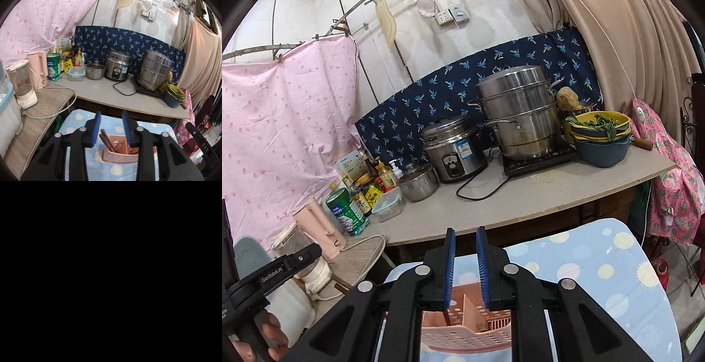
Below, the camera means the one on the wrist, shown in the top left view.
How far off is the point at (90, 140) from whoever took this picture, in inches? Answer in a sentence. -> The distance between the lens and the point at (90, 140) is 2.5 inches.
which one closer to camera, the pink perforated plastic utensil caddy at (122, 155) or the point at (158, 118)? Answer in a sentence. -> Looking at the pink perforated plastic utensil caddy at (122, 155) and the point at (158, 118), the camera sits closer to the pink perforated plastic utensil caddy at (122, 155).
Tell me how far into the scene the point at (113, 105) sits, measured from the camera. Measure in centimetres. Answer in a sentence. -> In this image, the depth of the point at (113, 105) is roughly 52.3 centimetres.
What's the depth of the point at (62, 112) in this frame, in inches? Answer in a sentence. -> In camera coordinates, the point at (62, 112) has a depth of 22.8 inches.
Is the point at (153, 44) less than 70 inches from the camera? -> Yes
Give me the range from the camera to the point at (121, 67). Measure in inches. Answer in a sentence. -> The camera is separated from the point at (121, 67) by 28.3 inches.
